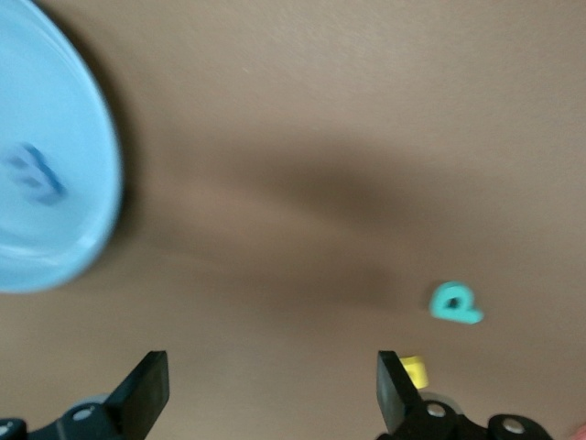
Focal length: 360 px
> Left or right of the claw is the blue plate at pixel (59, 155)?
Left.
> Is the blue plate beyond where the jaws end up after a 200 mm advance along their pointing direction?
Nope.
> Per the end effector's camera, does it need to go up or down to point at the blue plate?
Up.
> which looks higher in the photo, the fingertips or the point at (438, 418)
The fingertips.
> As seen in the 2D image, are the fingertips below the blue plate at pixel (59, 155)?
Yep.
